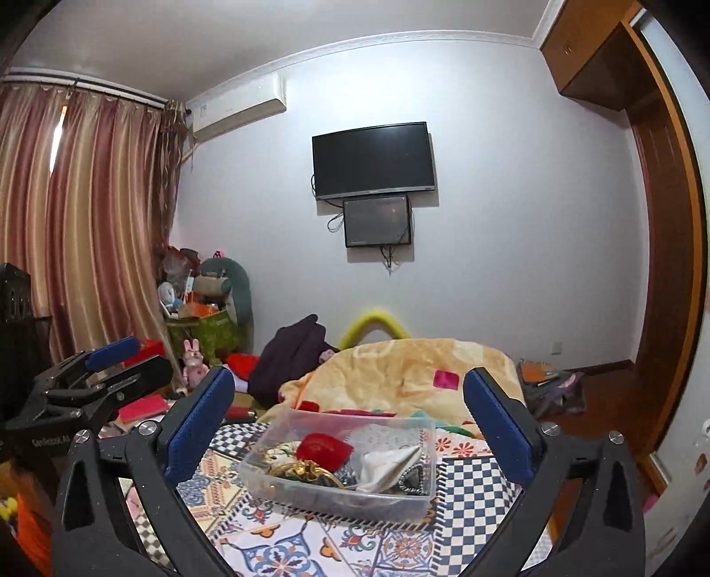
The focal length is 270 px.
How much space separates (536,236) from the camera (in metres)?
1.369

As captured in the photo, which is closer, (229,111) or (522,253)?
(522,253)

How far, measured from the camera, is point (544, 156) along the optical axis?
124.1cm

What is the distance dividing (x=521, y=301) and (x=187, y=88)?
3.046 m

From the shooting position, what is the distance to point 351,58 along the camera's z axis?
1.425 metres

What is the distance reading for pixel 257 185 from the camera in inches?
70.41

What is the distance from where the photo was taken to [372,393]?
2.742 ft

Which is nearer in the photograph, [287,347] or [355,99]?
[287,347]

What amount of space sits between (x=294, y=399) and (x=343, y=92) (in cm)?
184.1

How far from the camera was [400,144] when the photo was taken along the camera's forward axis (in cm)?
142.7

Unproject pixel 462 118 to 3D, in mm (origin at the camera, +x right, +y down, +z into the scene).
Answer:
(728, -1099, 1348)

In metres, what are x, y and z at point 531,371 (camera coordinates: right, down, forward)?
(1.093, 0.454, 1.308)

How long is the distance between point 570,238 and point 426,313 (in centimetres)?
111.2

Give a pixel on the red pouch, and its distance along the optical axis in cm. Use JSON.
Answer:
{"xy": [324, 449], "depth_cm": 31.9}

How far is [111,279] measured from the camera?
4.345 ft

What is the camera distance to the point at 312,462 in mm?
294

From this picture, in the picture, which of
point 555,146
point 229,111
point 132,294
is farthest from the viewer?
point 229,111

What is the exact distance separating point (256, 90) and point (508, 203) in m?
1.883
